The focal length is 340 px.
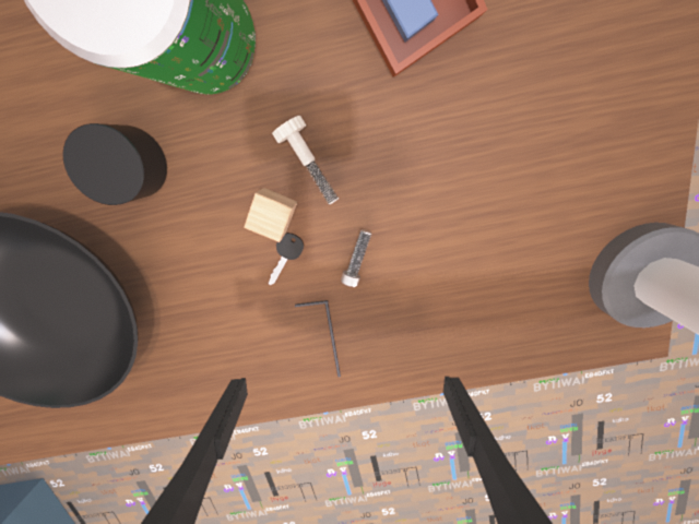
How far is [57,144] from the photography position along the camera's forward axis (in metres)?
0.264

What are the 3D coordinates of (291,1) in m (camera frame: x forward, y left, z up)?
(0.232, 0.040, 0.177)

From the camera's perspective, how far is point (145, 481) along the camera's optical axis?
1.231m

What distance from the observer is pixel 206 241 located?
0.953ft

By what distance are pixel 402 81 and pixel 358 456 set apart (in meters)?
1.237

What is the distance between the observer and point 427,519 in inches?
50.87

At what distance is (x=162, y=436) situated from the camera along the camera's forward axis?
0.365 meters

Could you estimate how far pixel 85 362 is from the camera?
31.9cm

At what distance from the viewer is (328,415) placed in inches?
44.23

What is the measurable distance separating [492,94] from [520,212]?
0.095 m

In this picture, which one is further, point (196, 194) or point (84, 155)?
point (196, 194)

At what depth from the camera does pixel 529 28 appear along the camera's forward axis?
0.237 meters

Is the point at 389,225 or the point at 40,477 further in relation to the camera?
the point at 40,477

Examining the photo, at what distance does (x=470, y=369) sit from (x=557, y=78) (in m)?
0.256

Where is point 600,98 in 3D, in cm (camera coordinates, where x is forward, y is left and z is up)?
(25.2, -18.5, 12.0)

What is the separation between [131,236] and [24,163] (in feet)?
0.305

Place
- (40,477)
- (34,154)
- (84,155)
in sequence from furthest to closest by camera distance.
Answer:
(40,477) > (34,154) > (84,155)
